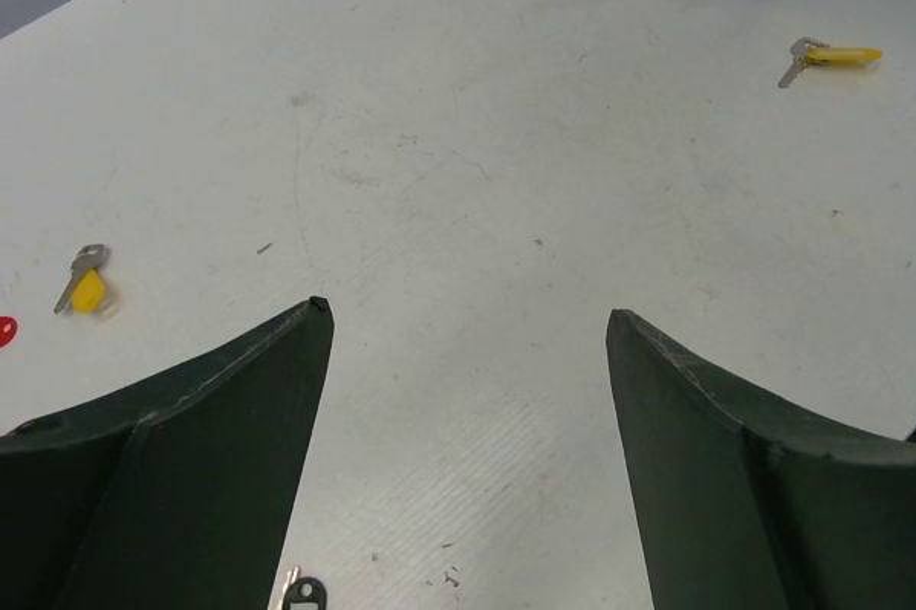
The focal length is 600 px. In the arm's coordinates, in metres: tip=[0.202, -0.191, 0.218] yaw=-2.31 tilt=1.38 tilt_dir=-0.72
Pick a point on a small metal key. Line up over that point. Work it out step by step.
Small metal key: at (94, 257)
Spot straight below the gripper: (509, 461)
Offset right in the image ≈ -0.287 m
Offset up in the image ≈ 0.131 m
Image right, in the arm's axes = (cos(yaw), sin(yaw)) = (cos(-2.31), sin(-2.31)) = (-0.674, -0.739)
Image up, in the arm's axes = (-sin(yaw), cos(yaw)) = (0.739, -0.674)
Move = offset right · image right + offset up · image up = -0.287 · (-0.674, -0.739) + 0.131 · (0.739, -0.674) = (0.290, 0.124) m
Goal = tip + move = (0.202, -0.191) + (0.290, 0.124) = (0.492, -0.067) m
Distance to move = √(0.290² + 0.124²) = 0.315 m
Lined up to begin with (within 0.02 m)? 0.315 ≥ 0.02, so no
